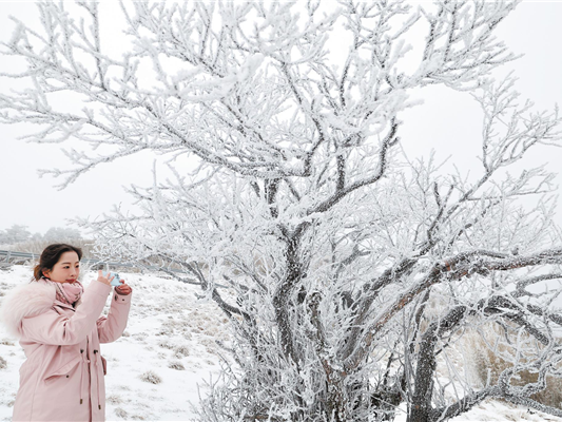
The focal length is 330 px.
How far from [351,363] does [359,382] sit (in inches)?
15.7

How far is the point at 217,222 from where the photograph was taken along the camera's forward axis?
6.83 feet

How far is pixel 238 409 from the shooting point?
2.92m

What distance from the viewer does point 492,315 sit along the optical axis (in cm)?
237

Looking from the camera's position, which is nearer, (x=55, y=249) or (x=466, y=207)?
(x=55, y=249)

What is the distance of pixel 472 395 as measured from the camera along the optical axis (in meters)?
2.59

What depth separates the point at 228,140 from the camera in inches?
103

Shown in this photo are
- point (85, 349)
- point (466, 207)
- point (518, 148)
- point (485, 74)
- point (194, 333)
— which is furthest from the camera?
point (194, 333)

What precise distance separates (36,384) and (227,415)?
5.39 ft

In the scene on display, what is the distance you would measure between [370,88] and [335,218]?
5.42 feet

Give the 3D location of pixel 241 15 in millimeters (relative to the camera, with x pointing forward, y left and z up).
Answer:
(1194, 139, 698)

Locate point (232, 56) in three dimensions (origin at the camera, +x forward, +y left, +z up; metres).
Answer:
(1.88, 0.27, 0.87)

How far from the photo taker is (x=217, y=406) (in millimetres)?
2926

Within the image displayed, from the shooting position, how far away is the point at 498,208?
271cm

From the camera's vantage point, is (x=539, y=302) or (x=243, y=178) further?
(x=539, y=302)

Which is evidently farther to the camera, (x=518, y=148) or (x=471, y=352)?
(x=471, y=352)

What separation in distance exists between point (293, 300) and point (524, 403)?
72.1 inches

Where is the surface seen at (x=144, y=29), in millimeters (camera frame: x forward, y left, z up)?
(1449, 588, 787)

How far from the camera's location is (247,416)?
2.81 m

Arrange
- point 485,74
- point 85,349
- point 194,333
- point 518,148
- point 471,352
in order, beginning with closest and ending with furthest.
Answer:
point 485,74, point 85,349, point 518,148, point 471,352, point 194,333

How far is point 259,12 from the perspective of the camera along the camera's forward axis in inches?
51.8

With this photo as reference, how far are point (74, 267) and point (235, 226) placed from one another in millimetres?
1102

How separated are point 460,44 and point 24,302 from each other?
2.58m
